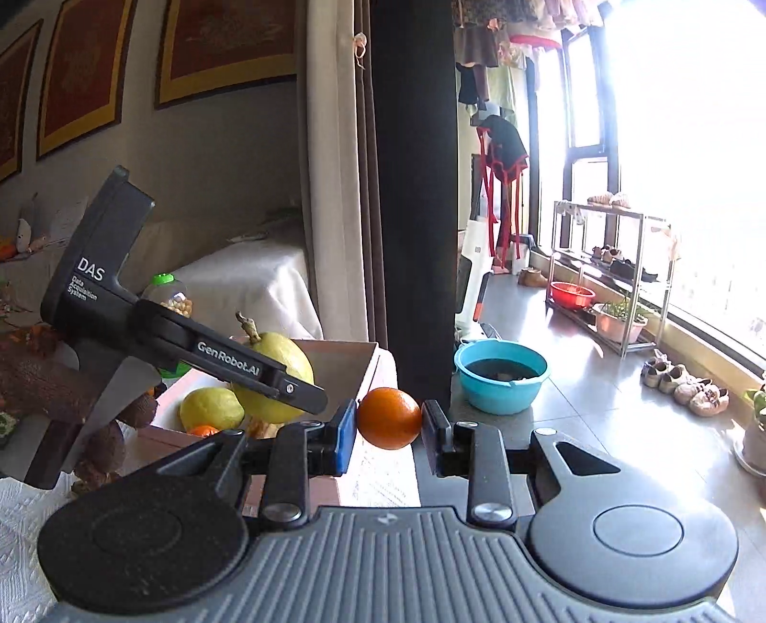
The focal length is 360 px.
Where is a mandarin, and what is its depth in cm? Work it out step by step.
Position in the image: (389, 418)
Edges: (389, 387), (389, 450)
Size in pixels = 450 - 387 = 63 px
True size ≈ 2.4 cm
Depth = focal length × true size / size in pixels = 360 × 2.4 / 63 = 13.7 cm
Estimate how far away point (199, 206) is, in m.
1.211
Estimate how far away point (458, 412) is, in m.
1.246
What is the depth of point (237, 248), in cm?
68.4
